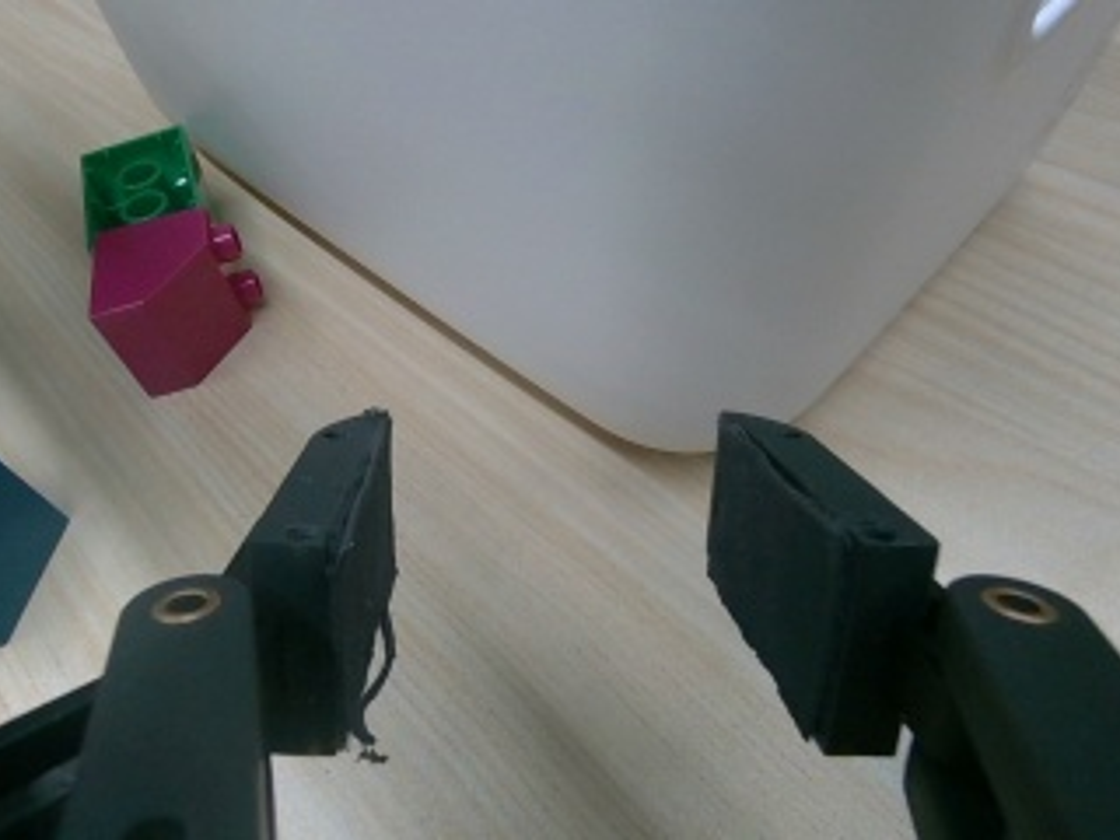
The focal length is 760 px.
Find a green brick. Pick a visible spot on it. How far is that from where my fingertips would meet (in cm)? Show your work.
Where the fingertips would meet: at (549, 463), depth ≈ 11.2 cm
Green brick: at (141, 173), depth ≈ 22.6 cm
Ahead = object depth − fingertip depth = 22.6 − 11.2 = 11.4 cm
Right of the fingertips ≈ -11.2 cm
Down from the fingertips ≈ -8.0 cm
Distance = √(ahead² + right² + down²) = √(11.4² + (-11.2)² + (-8.0)²) = 17.9 cm
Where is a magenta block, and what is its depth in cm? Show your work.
Position in the image: (173, 306)
Edge pixels: (141, 226), (209, 372)
Span in the image = √((209 − 141)² + (372 − 226)²) = 161 px
Actual span ≈ 4.0 cm
Distance = focal length × actual span / span in the image = 760 × 4.0 / 161 = 18.9 cm
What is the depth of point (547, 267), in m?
0.137
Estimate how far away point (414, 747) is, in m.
0.144
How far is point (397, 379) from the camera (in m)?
0.195
